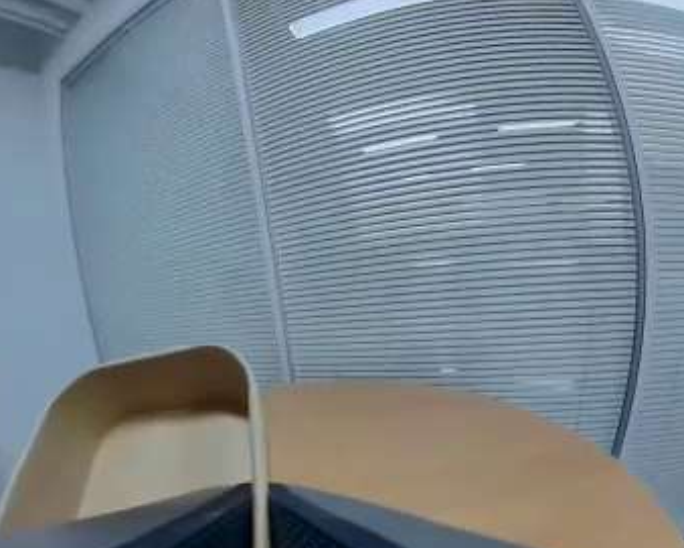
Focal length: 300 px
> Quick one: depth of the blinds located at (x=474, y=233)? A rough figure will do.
Maybe 33 inches.
